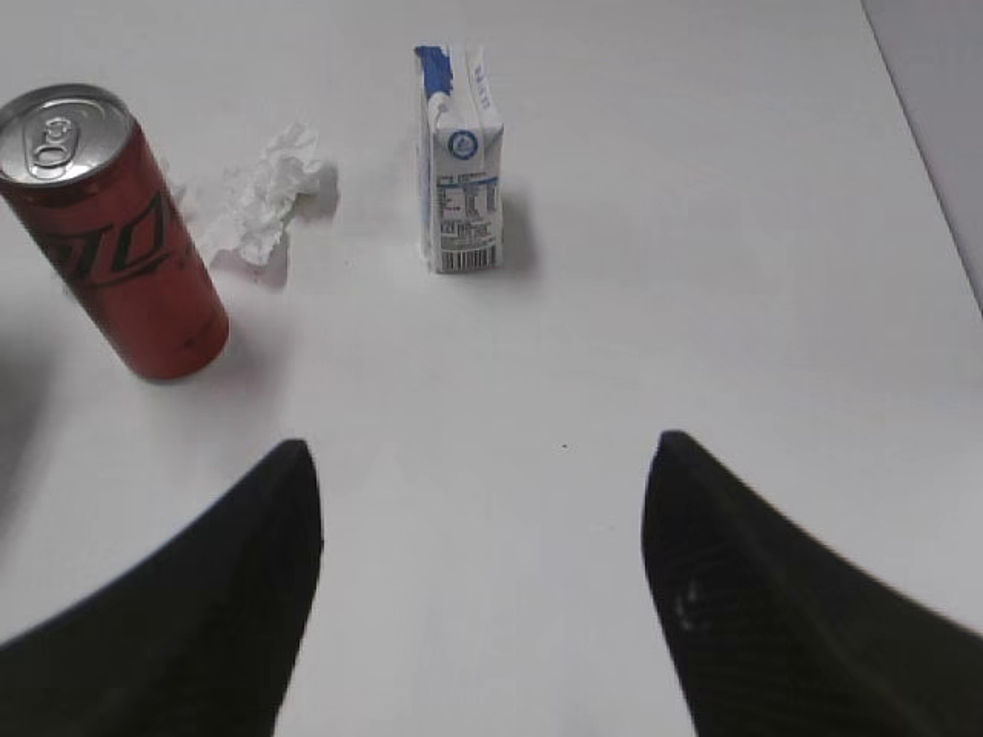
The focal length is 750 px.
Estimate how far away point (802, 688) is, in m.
0.067
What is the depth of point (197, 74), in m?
0.505
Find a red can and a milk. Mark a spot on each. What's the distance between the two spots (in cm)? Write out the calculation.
Red can: at (119, 240), depth ≈ 29.6 cm
Milk: at (460, 158), depth ≈ 35.2 cm
Difference in the image plane ≈ 13.8 cm
Depth difference = 35.2 - 29.6 = 5.6 cm
Total distance = √(difference in the image plane² + depth difference²) = √(13.8² + 5.6²) = 14.9 cm
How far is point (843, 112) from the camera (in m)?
0.512
